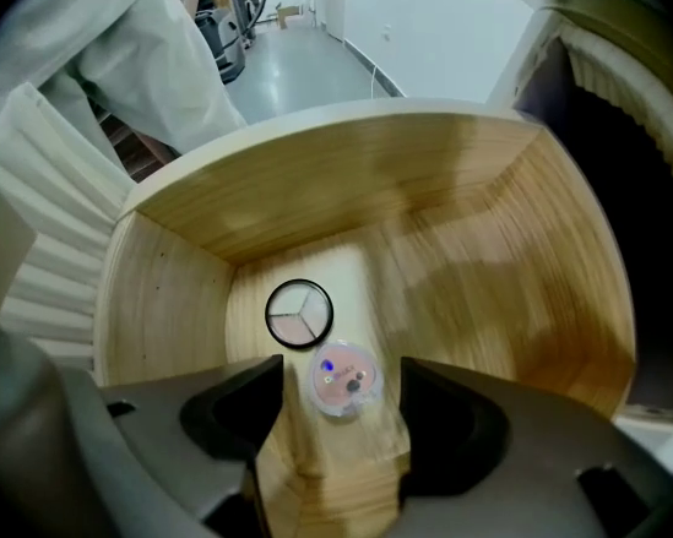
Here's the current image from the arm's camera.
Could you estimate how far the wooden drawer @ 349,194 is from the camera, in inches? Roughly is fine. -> ~4 in.
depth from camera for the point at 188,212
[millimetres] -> ~79 mm.
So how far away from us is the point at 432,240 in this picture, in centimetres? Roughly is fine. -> ~15 cm.
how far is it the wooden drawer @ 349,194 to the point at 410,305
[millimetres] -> ~96 mm.
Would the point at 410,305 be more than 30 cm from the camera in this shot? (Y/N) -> N.
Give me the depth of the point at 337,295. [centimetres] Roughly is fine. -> ~15 cm.
